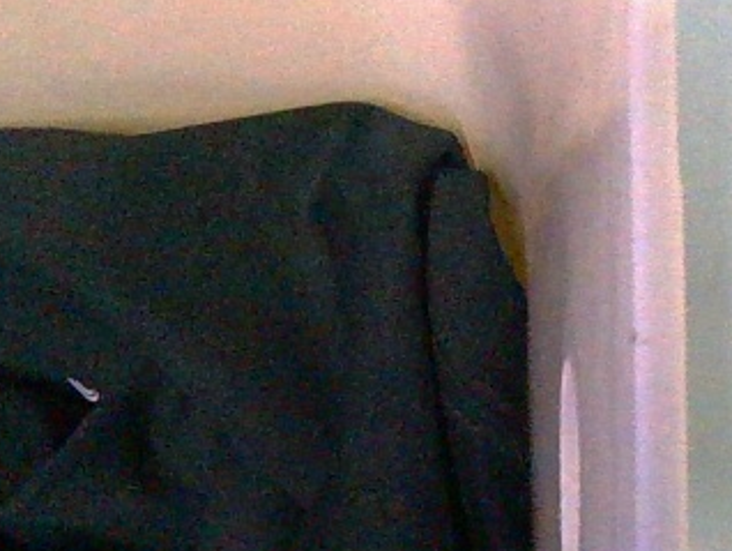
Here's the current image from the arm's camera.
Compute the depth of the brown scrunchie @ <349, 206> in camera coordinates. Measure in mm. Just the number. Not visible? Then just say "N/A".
N/A
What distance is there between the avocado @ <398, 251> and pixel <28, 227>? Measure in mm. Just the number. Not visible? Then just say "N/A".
N/A
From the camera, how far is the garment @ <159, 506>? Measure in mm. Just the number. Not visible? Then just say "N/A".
215
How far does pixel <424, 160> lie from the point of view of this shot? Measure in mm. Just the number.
199
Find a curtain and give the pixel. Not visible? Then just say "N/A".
N/A
